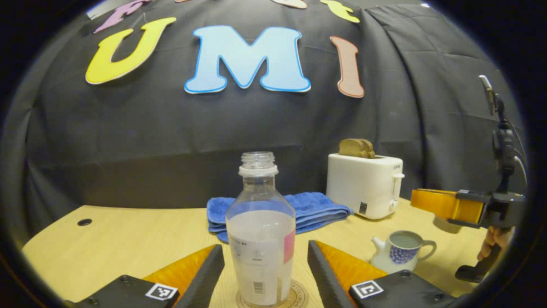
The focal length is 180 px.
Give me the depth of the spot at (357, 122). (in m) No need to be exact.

~0.56 m.

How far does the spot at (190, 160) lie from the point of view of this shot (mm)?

~461 mm.

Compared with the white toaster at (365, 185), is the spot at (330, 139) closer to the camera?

No.

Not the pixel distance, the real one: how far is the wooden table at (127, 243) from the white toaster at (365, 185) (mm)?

~598 mm.

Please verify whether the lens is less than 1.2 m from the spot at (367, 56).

Yes.

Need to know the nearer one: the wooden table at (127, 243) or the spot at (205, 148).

The wooden table at (127, 243).

